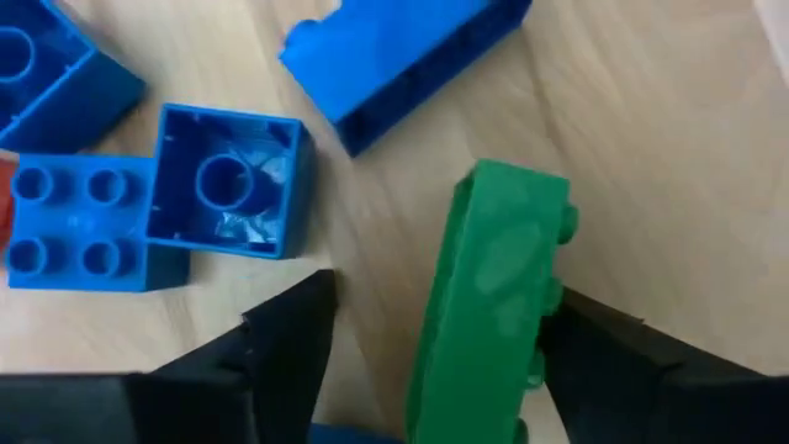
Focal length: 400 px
Question: What is the lateral distance, with direction, from the gripper tips to the green block near x=494, y=296?
Answer: right by 7 mm

Question: Where along the depth axis is the green block near x=494, y=296, counting from the camera?
A: 68 mm
B: 38 mm
Answer: A

